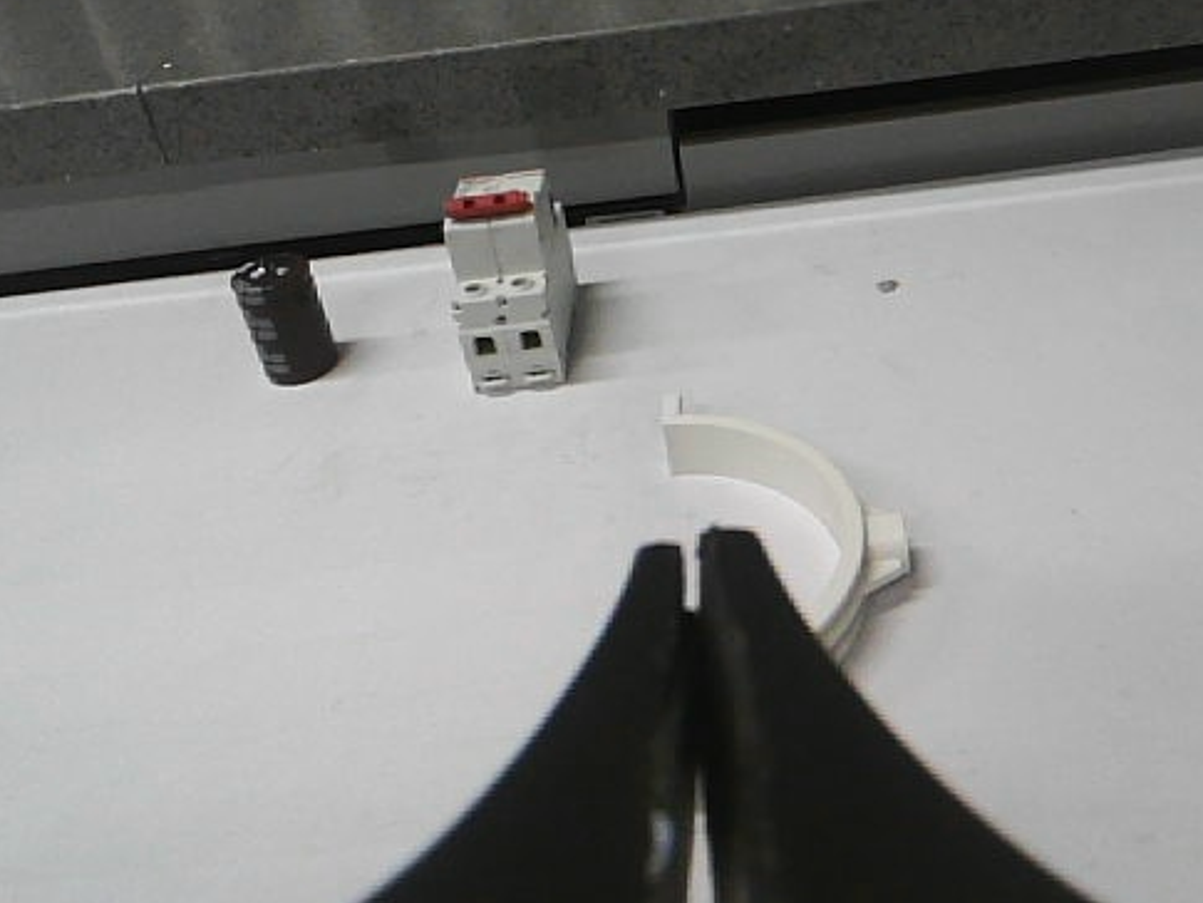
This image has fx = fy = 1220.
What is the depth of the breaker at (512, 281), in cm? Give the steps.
Real size ≈ 8.2 cm
Opposite edges: (501, 175), (524, 388)
Apparent size = √((524 − 501)² + (388 − 175)²) = 214 px
Depth = focal length × real size / apparent size = 1220 × 8.2 / 214 = 46.7 cm
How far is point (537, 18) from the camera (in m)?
0.56
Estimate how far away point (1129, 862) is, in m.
0.27
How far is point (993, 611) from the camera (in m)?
0.34
